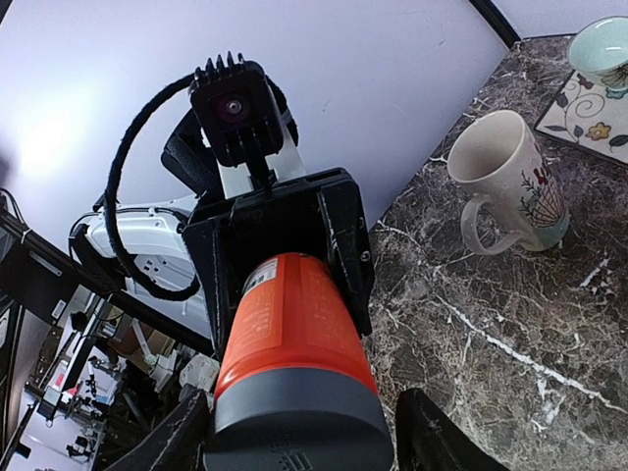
the grey cap seen at (299, 422) camera distance:
3 in
point-to-point distance the grey cap seen at (299, 422)–pixel (256, 178):
6 in
pixel (222, 346) distance to camera:
5 in
distance camera to pixel (201, 414):
3 in
spatial distance pixel (201, 414) to pixel (222, 346):
2 in
pixel (481, 323) to pixel (89, 397) straight line:
141 in
spatial distance pixel (358, 390) to pixel (241, 400):
1 in
